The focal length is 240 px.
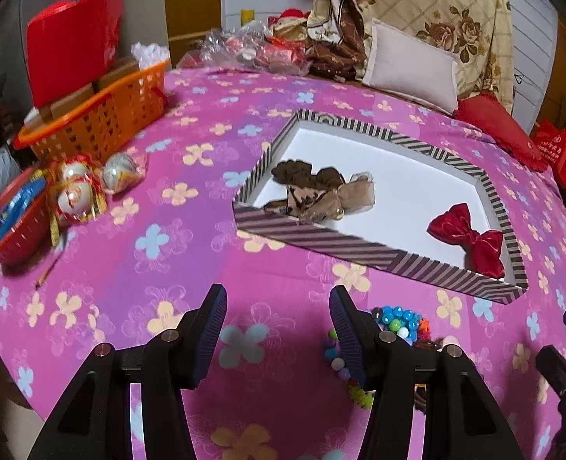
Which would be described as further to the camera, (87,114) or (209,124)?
(209,124)

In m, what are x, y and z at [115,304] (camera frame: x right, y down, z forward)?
(-0.149, 0.065, 0.166)

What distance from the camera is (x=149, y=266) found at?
19.4 cm

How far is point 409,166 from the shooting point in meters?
0.312

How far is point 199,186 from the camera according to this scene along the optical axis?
26.5 centimetres

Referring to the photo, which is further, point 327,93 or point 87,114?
point 327,93

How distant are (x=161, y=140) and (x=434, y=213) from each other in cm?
41.8

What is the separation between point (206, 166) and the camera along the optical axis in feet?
0.942

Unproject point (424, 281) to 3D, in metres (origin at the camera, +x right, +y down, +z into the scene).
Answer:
(0.133, 0.048, 0.192)

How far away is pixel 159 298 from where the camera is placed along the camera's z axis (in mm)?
176

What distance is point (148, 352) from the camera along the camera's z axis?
0.207 ft

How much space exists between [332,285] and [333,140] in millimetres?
234

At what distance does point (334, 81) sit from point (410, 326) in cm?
84.3

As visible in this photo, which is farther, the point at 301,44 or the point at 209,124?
the point at 301,44

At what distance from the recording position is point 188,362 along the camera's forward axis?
6.6cm

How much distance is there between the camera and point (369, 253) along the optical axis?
18.8 centimetres

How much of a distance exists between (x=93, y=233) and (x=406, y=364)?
30.3 centimetres

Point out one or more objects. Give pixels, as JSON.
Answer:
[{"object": "floral cloth", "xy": [187, 142]}]
